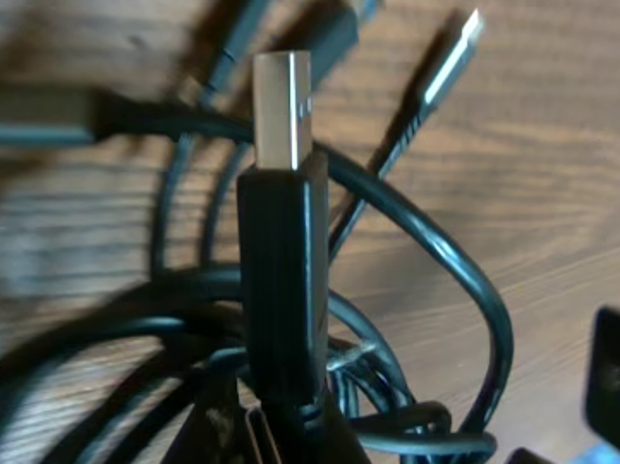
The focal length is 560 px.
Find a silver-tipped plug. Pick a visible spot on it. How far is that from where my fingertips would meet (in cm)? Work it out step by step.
Where the fingertips would meet: at (272, 405), depth ≈ 9.5 cm
Silver-tipped plug: at (282, 67), depth ≈ 7.6 cm
Ahead = object depth − fingertip depth = 7.6 − 9.5 = -1.9 cm
Right of the fingertips ≈ 0.2 cm
Down from the fingertips ≈ -5.3 cm
Total distance = √(ahead² + right² + down²) = √((-1.9)² + 0.2² + (-5.3)²) = 5.6 cm
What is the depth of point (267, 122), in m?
0.078
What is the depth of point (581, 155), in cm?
25.9
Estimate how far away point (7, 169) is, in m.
0.113
